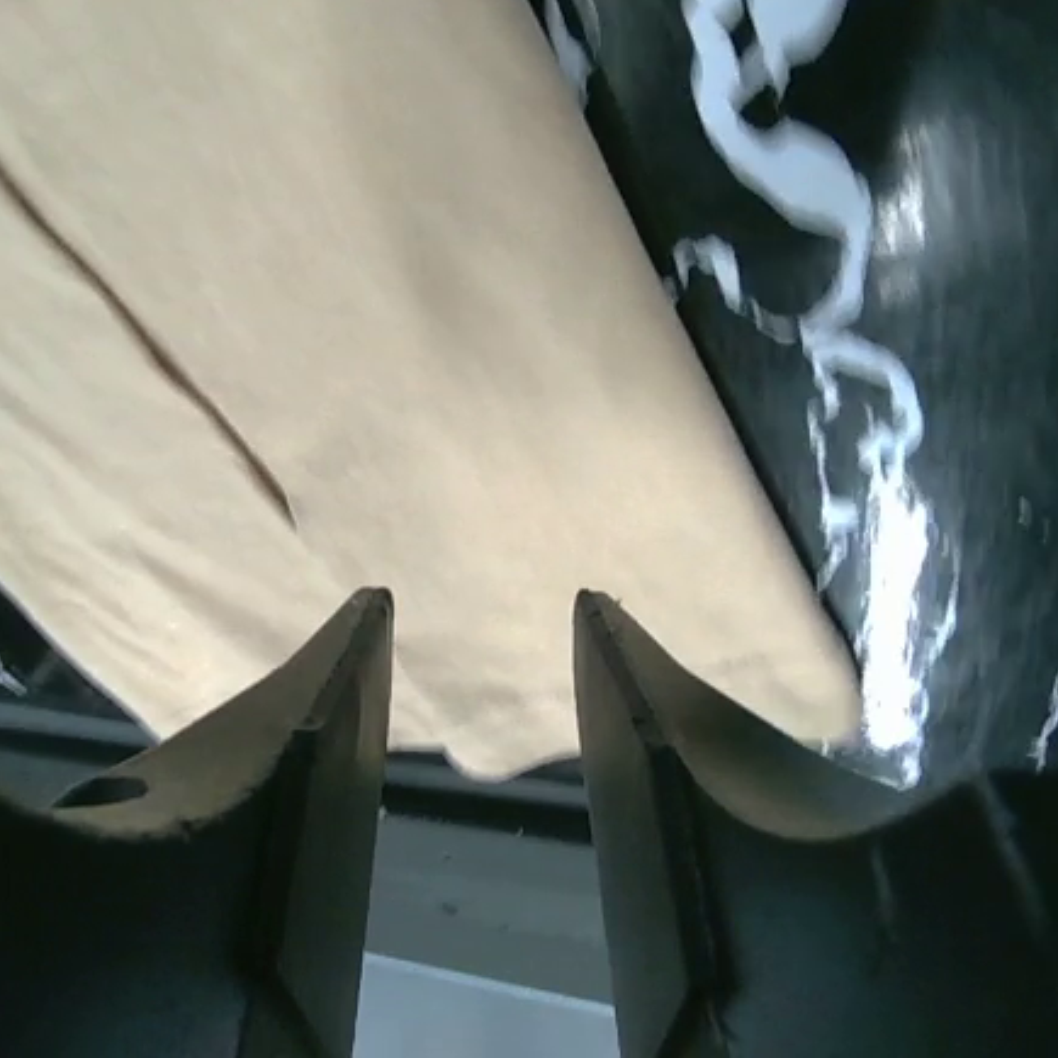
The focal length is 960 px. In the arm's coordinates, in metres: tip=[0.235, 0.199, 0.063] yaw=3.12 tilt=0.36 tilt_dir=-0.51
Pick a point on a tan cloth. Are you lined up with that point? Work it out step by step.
Tan cloth: pixel (290, 115)
Spot straight below the gripper: (564, 419)
Gap right in the picture ≈ -0.050 m
Gap up in the picture ≈ 0.054 m
Picture right, in the arm's axes = (cos(yaw), sin(yaw)) = (cos(3.12), sin(3.12)) = (-1.000, 0.022)
Picture up, in the arm's axes = (-sin(yaw), cos(yaw)) = (-0.022, -1.000)
Move = gap right * picture right + gap up * picture up = -0.050 * (-1.000, 0.022) + 0.054 * (-0.022, -1.000) = (0.049, -0.055) m
Target = tip + move = (0.235, 0.199) + (0.049, -0.055) = (0.284, 0.144) m
Distance to move = sqrt(0.049^2 + (-0.055)^2) = 0.074 m
Lined up (within 0.02 m)? 0.074 >= 0.02, so no
